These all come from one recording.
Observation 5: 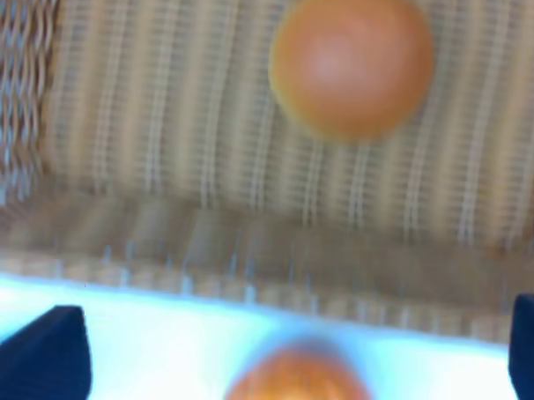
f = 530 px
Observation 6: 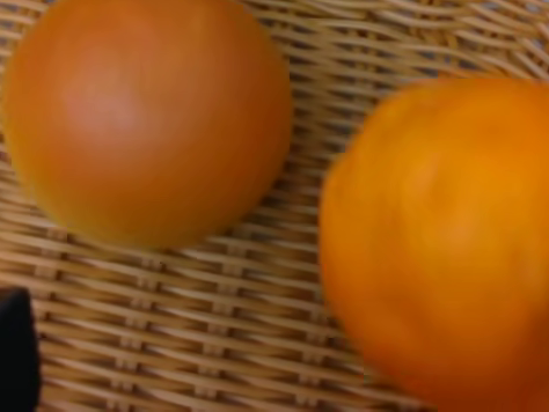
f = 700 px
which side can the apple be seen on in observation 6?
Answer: left
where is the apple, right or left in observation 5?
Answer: right
